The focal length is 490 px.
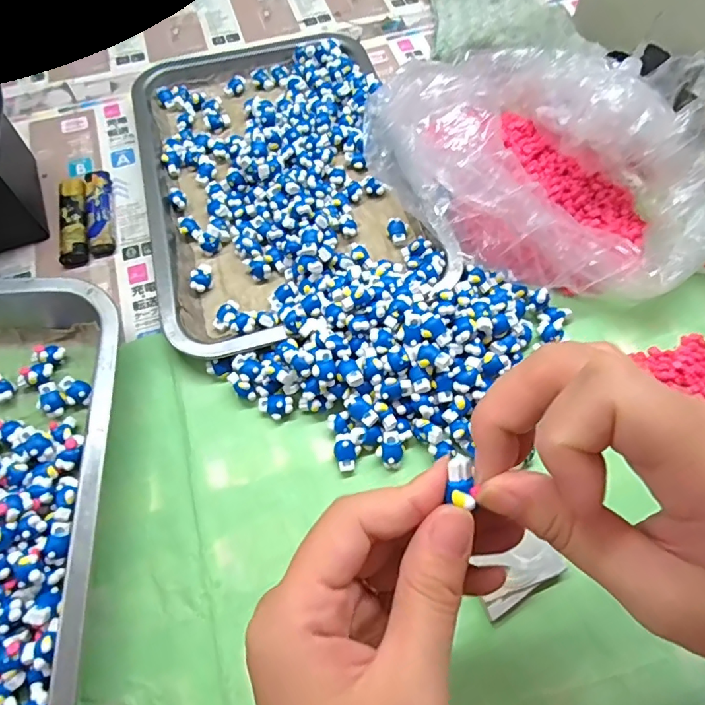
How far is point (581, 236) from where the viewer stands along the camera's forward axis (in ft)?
1.061

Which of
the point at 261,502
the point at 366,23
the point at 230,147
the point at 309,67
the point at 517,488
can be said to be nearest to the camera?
the point at 517,488

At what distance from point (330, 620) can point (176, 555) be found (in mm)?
170

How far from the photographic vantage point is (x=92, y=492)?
258 millimetres

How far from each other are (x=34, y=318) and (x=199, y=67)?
29.1 centimetres

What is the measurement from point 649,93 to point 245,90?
333 mm

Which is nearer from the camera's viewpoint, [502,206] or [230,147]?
[502,206]

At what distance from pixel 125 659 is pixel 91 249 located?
27.8cm

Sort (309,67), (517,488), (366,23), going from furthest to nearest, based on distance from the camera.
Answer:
(366,23), (309,67), (517,488)

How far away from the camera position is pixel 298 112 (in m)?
0.424

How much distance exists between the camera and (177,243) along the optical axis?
0.378 m

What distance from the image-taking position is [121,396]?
330mm

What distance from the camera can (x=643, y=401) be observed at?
0.397 ft

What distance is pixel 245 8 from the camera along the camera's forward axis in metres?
0.527

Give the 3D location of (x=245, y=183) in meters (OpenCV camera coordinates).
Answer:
(-0.085, -0.134, 0.392)

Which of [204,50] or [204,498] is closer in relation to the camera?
[204,498]

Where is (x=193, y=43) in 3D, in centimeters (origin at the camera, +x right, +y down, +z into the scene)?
(-16.1, -31.4, 50.2)

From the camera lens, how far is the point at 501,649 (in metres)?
0.258

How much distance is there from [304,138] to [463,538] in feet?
1.143

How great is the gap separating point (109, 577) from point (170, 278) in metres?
0.192

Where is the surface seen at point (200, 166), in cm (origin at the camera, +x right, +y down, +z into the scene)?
(-12.6, -15.4, 40.8)

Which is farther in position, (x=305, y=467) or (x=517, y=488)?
(x=305, y=467)

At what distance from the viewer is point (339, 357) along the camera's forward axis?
11.93 inches
